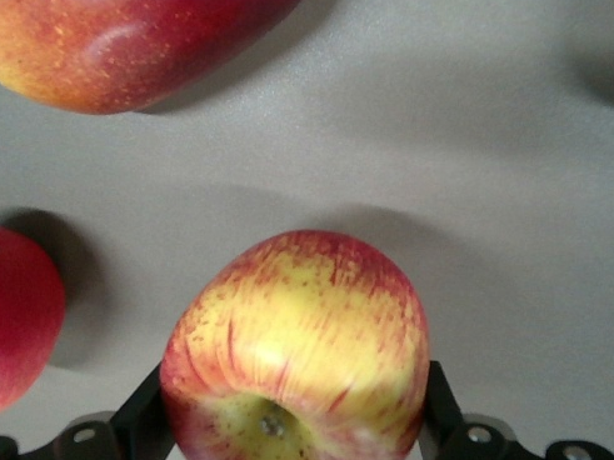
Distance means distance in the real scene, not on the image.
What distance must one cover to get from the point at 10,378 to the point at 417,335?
150 millimetres

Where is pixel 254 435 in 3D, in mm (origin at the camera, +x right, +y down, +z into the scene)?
(-13, 53, 128)

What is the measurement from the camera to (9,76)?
153 mm

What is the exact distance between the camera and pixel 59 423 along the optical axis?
256mm

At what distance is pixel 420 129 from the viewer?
17.5 cm

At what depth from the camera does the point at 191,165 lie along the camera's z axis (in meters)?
0.20

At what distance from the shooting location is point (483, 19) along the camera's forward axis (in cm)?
16.0

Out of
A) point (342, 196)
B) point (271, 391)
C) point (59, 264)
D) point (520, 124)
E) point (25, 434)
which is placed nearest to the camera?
point (271, 391)

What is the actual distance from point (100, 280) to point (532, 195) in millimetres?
186

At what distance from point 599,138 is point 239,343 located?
0.460 feet

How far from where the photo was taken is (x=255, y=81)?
183 millimetres

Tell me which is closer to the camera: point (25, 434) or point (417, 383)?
point (417, 383)

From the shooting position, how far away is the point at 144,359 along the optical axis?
0.23m

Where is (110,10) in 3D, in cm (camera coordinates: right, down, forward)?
(-5.3, -5.9, 13.0)

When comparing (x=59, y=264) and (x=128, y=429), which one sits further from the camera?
(x=59, y=264)

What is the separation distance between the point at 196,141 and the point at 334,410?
0.12 meters

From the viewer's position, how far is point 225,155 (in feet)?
0.64

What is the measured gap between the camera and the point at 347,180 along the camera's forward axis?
0.613 feet

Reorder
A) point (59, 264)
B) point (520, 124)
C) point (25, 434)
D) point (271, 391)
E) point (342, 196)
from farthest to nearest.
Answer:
point (25, 434) > point (59, 264) > point (342, 196) > point (520, 124) > point (271, 391)

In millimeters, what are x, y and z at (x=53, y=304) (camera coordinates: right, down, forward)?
(-102, 30, 200)

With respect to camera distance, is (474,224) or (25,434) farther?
(25,434)

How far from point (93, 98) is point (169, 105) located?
43 mm

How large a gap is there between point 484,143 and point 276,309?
4.10 inches
